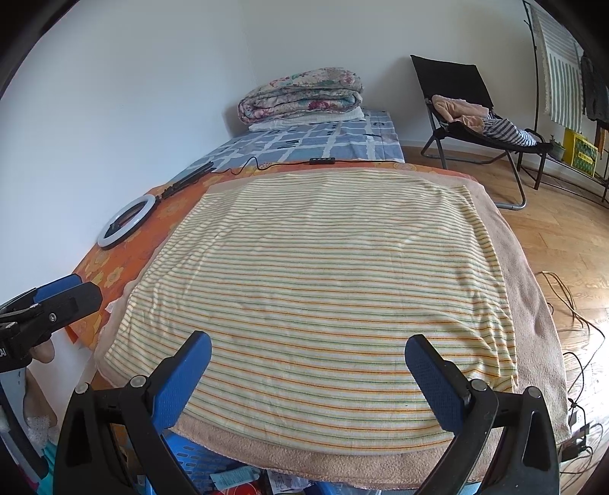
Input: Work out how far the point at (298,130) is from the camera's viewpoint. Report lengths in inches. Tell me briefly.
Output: Maybe 42.2 inches.
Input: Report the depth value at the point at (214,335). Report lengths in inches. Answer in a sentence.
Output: I'd estimate 9.7 inches.
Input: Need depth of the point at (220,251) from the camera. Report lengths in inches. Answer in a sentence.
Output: The depth is 13.9 inches.
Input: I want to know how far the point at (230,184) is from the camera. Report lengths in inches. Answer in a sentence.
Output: I'd say 21.4 inches.
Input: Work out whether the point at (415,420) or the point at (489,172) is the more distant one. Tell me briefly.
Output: Probably the point at (489,172).
